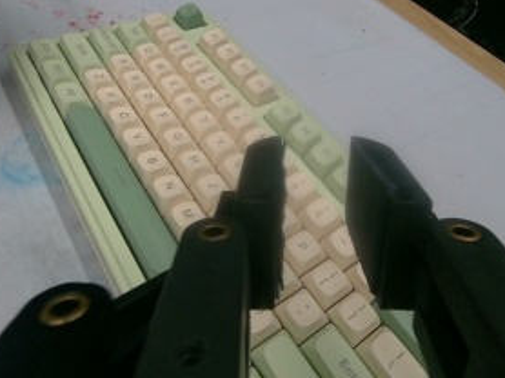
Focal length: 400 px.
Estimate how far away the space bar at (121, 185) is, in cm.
18.9
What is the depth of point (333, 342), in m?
0.160
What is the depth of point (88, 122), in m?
0.214
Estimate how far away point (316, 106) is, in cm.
31.3
